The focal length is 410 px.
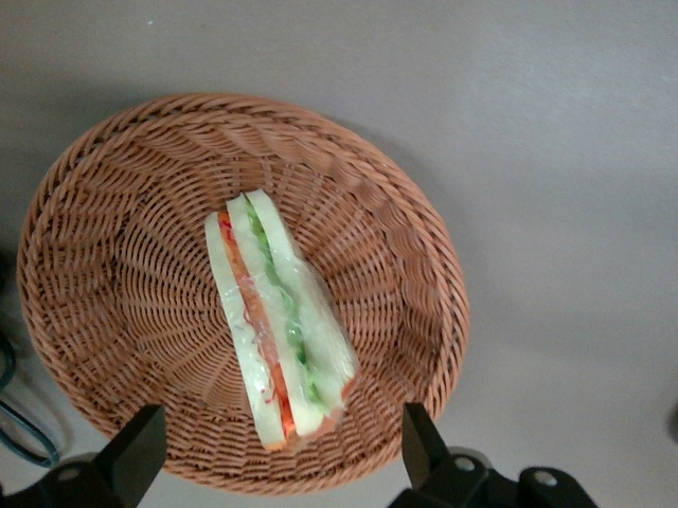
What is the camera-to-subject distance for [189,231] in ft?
0.943

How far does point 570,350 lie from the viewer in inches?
12.58

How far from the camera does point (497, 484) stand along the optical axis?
4.08 inches

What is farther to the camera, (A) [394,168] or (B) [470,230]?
(B) [470,230]

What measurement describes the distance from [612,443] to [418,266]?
258 millimetres

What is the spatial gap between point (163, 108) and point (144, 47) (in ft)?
0.240

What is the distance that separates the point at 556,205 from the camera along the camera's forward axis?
27.8 centimetres

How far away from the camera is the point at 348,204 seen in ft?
0.898

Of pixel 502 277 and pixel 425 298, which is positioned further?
pixel 502 277

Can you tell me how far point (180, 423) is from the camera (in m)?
0.331

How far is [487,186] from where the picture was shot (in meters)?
0.276

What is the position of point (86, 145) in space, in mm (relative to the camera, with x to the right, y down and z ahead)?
(-143, -64, 229)

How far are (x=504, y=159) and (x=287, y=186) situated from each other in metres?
0.144

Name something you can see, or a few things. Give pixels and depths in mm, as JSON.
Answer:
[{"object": "sandwich", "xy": [281, 329], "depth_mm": 214}, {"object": "woven basket", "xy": [118, 234], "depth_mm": 296}]

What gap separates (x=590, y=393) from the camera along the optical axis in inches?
13.11

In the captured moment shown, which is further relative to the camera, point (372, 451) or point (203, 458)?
point (203, 458)

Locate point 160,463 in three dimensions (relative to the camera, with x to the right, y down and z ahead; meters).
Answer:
(-0.062, 0.070, 0.140)

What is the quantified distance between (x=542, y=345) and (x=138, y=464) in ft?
0.965
